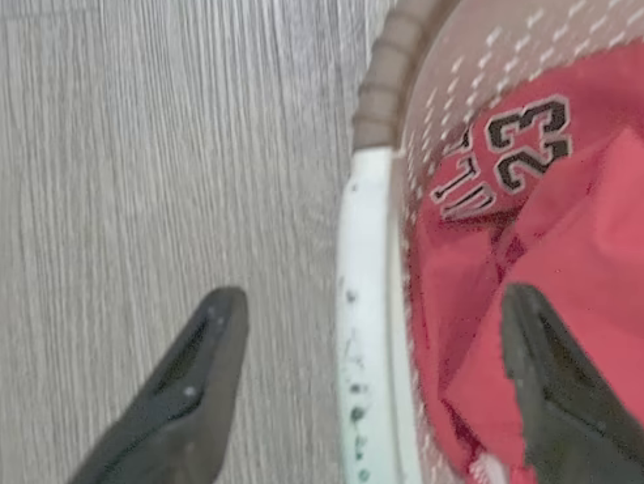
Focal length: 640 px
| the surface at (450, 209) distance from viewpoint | 243 millimetres |
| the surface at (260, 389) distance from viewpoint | 293 millimetres |
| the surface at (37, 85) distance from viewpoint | 308 millimetres |
